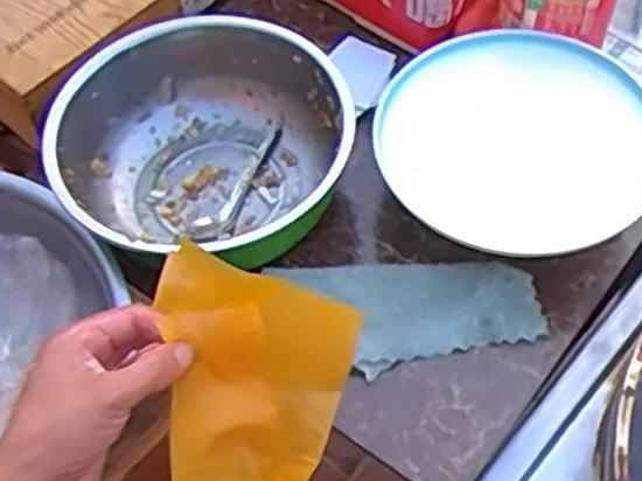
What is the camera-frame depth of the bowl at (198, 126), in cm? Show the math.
Opposite edges: (40, 137), (356, 137)
Real size across the line of sight ≈ 29.1 cm
Apparent size = 356 - 40 = 316 px
Focal length ≈ 880 px
Distance from the camera = focal length * real size / apparent size = 880 * 29.1 / 316 = 81.0 cm
